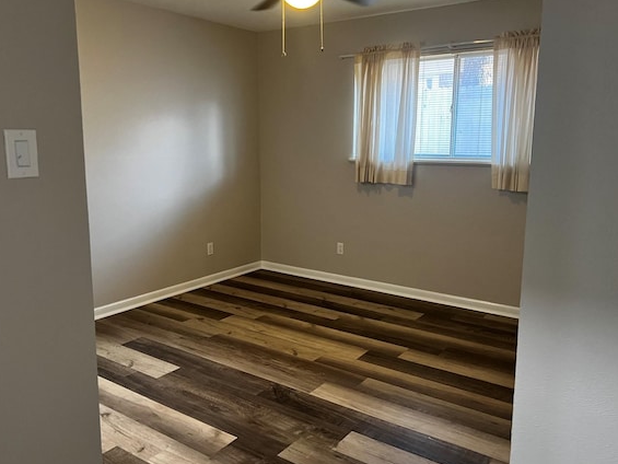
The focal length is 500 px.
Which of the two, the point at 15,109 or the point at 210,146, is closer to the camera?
the point at 15,109

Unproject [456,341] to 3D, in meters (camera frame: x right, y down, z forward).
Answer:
(1.01, 0.76, 3.49)

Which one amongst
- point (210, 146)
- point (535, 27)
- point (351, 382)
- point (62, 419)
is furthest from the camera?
point (210, 146)

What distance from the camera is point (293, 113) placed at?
16.1 feet

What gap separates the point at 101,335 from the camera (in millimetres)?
3546

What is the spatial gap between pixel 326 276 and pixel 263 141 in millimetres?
1537

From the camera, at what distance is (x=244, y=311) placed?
4.08 meters

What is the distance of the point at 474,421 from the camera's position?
2483mm

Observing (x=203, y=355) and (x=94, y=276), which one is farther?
(x=94, y=276)

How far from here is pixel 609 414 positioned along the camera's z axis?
120 cm

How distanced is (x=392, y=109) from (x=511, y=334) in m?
1.99

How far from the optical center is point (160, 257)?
14.3 feet

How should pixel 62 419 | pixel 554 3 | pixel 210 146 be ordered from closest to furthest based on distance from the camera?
1. pixel 554 3
2. pixel 62 419
3. pixel 210 146

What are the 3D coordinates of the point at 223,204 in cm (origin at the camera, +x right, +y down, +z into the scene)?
(-84, -27, 492)

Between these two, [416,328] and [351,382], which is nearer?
[351,382]

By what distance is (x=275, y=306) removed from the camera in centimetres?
419

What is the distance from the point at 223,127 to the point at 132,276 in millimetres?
1653

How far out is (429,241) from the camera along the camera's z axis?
14.2ft

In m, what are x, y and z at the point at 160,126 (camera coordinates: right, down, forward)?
(-1.25, -0.89, 4.19)

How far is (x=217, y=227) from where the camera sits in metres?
4.87

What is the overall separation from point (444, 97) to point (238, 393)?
2801mm

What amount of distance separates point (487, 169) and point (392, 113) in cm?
90

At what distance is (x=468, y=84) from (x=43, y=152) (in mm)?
3450
